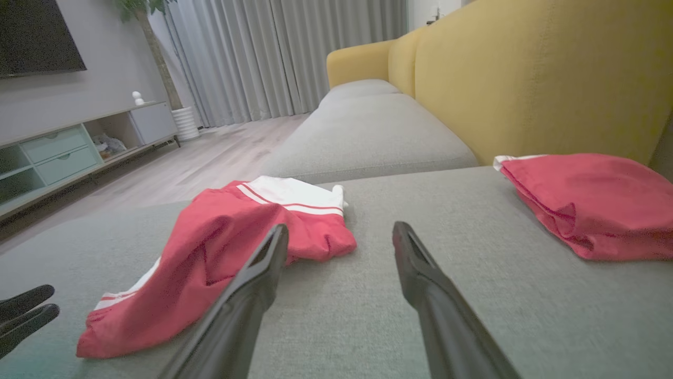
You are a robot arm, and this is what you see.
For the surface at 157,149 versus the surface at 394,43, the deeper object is the surface at 157,149.
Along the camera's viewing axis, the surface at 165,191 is 1658 millimeters out.
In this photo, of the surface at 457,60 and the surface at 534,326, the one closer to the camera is the surface at 534,326.
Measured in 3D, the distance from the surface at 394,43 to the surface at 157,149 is 2746 millimeters.
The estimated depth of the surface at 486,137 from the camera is 629 millimeters.
